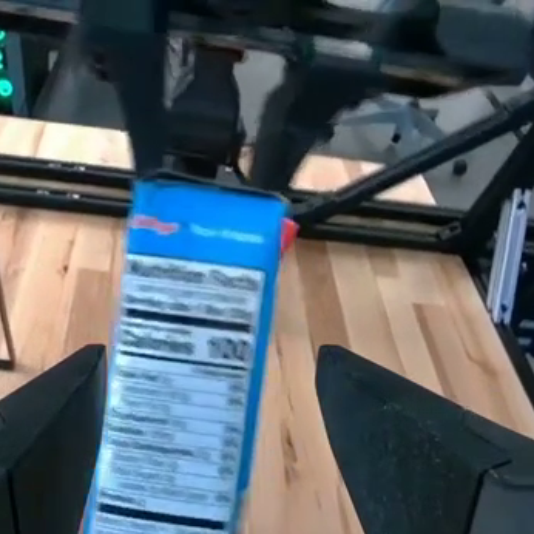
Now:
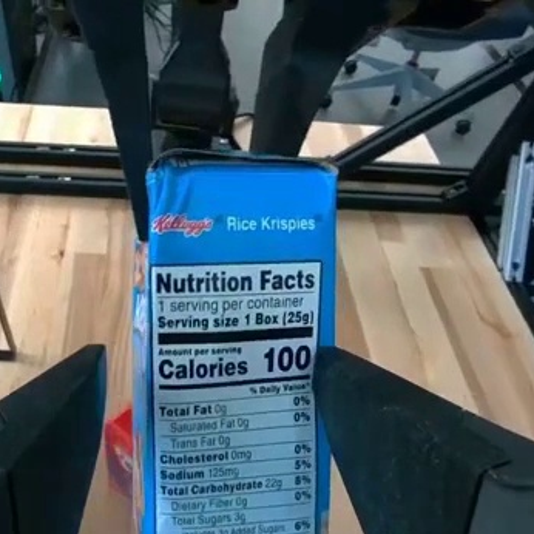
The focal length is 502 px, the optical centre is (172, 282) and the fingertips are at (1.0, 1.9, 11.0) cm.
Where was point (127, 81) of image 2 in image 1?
[143, 108]
